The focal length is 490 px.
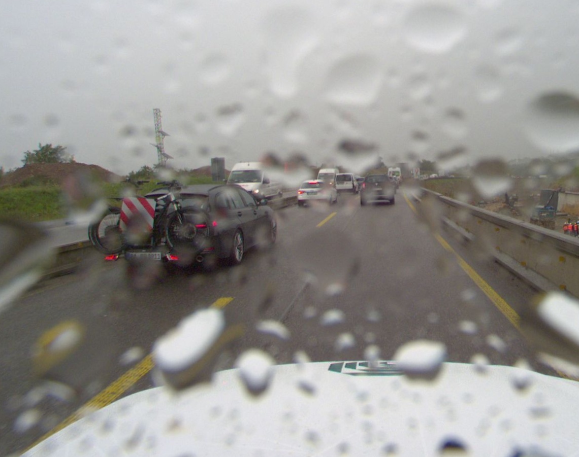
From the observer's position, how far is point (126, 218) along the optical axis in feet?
23.8

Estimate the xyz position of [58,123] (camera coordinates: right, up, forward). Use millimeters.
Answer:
(-2962, 1389, 6878)

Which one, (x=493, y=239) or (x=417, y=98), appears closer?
(x=493, y=239)

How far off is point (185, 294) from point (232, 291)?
66cm

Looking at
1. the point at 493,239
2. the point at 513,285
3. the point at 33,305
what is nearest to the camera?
the point at 513,285

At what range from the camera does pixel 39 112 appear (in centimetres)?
691

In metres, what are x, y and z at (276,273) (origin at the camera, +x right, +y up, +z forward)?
(-0.15, -0.68, 8.07)

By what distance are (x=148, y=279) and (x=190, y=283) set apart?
0.59 m

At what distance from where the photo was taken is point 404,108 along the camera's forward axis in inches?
1163

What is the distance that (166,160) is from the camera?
7.29m

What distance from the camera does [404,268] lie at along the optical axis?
8.07 metres

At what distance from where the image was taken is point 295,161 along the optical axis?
2545 centimetres

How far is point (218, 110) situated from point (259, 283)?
257 cm

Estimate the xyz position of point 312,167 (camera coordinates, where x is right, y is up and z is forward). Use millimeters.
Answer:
(1295, 3140, 25339)

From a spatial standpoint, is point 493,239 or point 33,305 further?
point 493,239

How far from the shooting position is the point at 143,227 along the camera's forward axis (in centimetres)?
728

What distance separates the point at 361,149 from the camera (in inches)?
976

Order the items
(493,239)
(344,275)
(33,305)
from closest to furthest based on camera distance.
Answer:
(33,305), (344,275), (493,239)

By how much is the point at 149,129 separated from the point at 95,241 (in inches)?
65.5

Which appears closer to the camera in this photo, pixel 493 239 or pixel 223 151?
pixel 223 151

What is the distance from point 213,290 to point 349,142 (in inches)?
726

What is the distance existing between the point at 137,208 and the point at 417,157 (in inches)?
991

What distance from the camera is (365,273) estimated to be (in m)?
7.69
